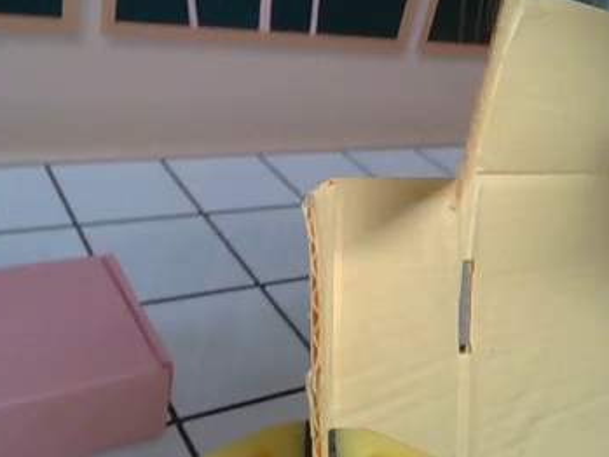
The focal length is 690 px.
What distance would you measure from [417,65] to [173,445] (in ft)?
1.807

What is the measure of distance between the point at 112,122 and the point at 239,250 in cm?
19.7

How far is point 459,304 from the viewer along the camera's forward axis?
14.2 cm

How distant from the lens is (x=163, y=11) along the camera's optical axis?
0.594 metres

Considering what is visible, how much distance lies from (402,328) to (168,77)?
0.539 m

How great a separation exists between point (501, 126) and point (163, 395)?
246 mm

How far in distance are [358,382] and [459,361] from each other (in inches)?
1.26

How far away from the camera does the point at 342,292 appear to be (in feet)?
0.385

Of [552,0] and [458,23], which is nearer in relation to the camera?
[552,0]

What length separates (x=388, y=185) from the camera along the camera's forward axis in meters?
0.125

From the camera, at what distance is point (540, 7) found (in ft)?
0.439

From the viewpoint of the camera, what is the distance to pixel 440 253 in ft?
0.450

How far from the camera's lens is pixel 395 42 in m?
0.738

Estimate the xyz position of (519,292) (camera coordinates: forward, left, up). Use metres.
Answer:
(0.155, -0.048, -0.014)

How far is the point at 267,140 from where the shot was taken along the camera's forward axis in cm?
71.4

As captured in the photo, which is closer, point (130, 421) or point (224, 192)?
point (130, 421)

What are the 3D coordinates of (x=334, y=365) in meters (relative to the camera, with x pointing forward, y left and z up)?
(0.116, -0.005, -0.023)

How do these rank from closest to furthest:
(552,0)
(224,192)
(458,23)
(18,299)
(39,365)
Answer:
(552,0) → (39,365) → (18,299) → (224,192) → (458,23)

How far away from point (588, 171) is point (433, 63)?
0.645m

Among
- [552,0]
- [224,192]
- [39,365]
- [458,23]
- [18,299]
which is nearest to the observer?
[552,0]

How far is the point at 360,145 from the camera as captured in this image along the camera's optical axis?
784 millimetres

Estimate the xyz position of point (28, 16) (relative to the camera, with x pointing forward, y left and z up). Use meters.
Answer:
(0.542, 0.218, 0.168)

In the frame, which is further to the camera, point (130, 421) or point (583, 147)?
point (130, 421)
